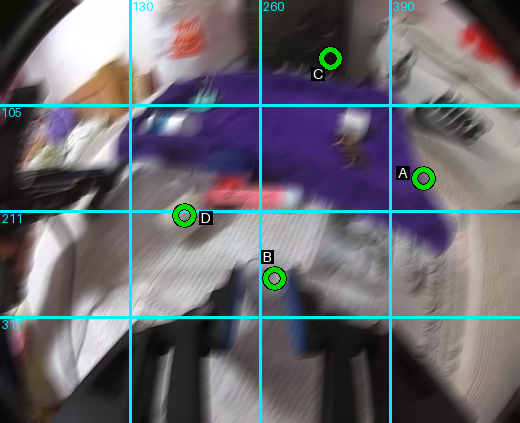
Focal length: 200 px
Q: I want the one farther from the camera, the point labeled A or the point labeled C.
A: the point labeled C
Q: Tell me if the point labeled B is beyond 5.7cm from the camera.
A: yes
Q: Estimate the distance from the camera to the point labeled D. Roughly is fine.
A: about 13cm
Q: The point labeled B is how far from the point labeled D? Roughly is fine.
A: about 7cm
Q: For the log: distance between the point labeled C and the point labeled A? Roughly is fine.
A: about 28cm
